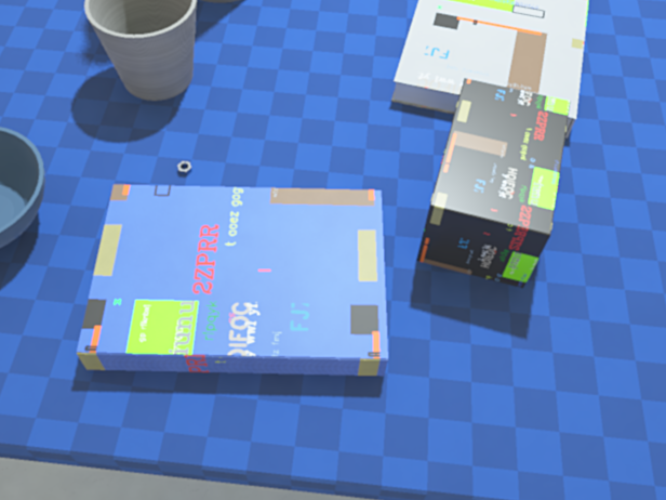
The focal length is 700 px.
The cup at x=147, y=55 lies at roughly 0.55 m from the camera.
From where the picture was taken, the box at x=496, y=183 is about 0.48 m away.
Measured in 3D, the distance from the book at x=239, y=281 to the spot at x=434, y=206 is 0.14 m.
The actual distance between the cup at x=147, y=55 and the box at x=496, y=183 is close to 0.29 m.
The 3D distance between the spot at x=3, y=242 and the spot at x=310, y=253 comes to 0.21 m.
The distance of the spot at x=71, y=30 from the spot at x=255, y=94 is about 0.19 m.
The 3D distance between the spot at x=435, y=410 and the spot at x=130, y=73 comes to 0.36 m.
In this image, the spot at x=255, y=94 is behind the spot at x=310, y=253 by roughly 0.12 m.
